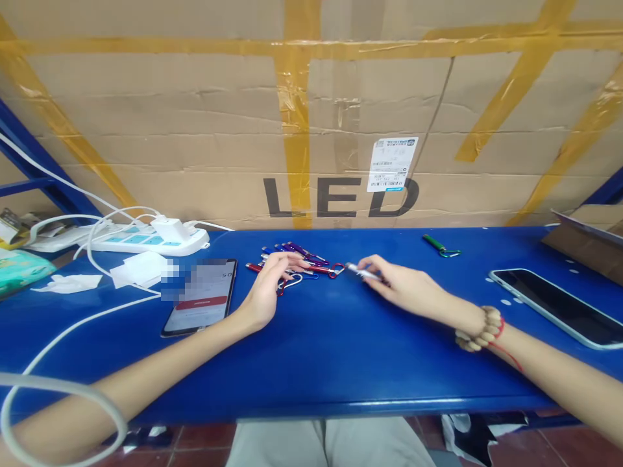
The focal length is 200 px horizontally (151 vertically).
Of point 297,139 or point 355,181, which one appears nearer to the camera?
point 297,139

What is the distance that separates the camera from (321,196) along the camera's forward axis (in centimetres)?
44.9

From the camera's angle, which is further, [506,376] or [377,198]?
[377,198]

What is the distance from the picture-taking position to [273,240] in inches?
20.42

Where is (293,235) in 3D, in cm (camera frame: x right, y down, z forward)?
(-4.4, 0.6, 51.9)

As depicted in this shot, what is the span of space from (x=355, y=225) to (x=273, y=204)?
20.9cm

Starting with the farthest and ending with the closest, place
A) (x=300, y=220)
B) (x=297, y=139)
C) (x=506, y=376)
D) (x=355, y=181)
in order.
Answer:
(x=300, y=220) > (x=355, y=181) > (x=297, y=139) > (x=506, y=376)

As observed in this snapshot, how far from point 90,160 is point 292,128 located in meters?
0.38

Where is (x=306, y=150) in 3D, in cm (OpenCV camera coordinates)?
(-0.8, -20.1, 37.4)

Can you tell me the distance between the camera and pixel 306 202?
0.46 metres

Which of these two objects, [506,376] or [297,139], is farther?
[297,139]

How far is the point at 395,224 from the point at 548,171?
1.033 ft

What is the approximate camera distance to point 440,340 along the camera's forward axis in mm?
242

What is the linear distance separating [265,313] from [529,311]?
361mm

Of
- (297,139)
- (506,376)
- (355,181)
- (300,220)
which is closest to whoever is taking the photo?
(506,376)

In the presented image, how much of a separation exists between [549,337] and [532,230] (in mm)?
388

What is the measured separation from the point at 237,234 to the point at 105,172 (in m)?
0.29

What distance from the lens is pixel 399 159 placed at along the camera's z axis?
38.4 cm

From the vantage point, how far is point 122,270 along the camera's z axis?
356 millimetres

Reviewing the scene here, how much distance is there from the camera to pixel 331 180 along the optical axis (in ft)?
1.38

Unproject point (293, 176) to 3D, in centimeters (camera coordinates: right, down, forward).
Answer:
(-3.7, -15.3, 41.4)

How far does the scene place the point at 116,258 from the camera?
42.2 cm

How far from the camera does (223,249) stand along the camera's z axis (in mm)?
517
